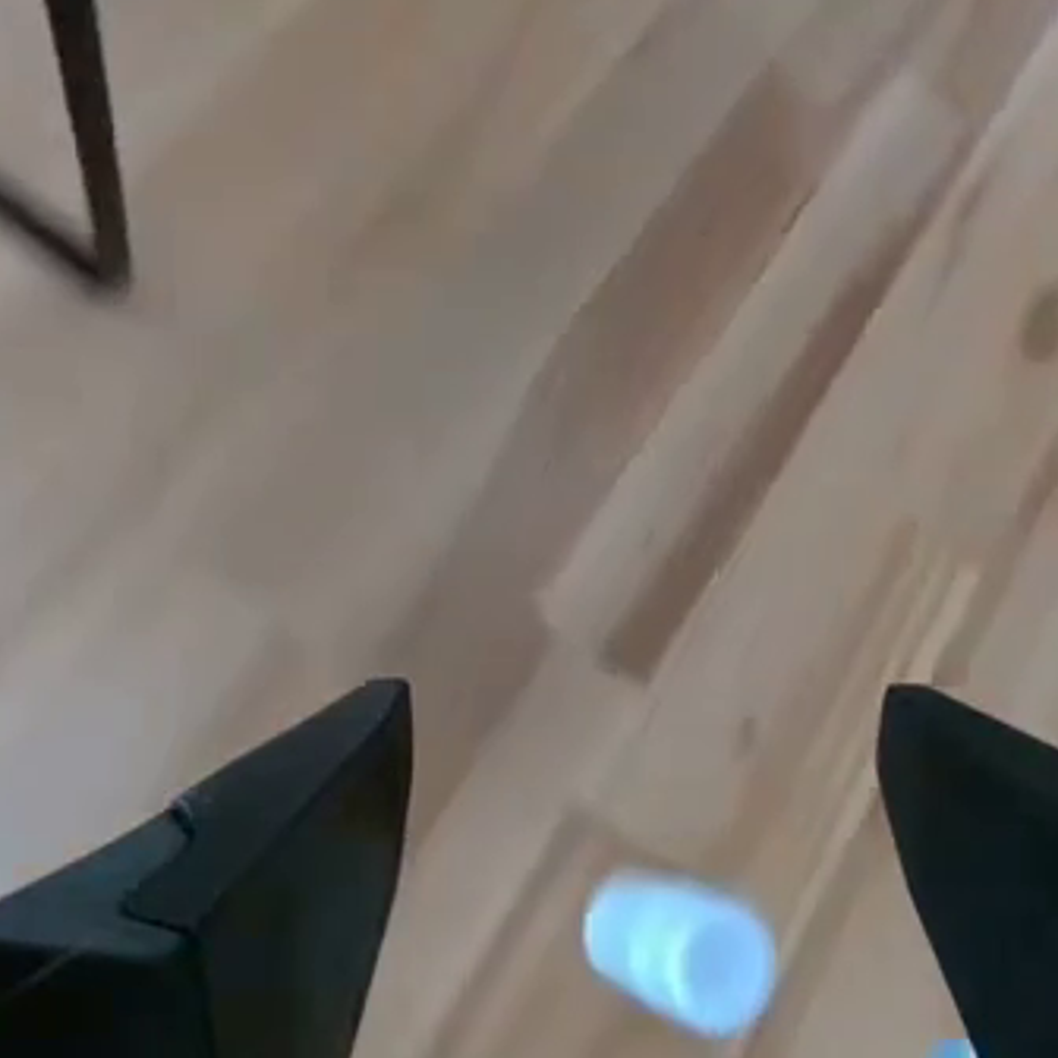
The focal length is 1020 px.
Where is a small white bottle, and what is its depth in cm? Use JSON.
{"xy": [681, 946], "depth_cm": 26.4}
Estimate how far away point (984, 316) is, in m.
0.39
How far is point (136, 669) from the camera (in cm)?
28.1
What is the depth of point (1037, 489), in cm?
39.0
